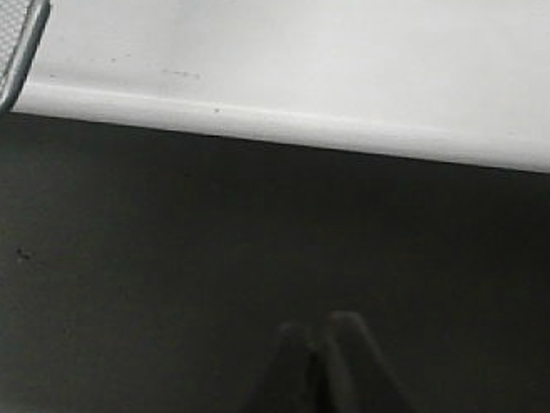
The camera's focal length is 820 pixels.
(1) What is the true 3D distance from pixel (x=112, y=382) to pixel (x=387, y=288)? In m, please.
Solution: 0.384 m.
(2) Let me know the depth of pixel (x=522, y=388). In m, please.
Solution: 1.046 m.
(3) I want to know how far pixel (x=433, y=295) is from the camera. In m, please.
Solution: 1.107 m.
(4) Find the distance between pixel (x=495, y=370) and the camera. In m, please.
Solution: 1.059 m.
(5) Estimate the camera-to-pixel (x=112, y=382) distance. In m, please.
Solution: 1.116 m.
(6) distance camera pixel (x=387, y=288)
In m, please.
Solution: 1.118 m.
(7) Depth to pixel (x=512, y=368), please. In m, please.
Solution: 1.056 m.
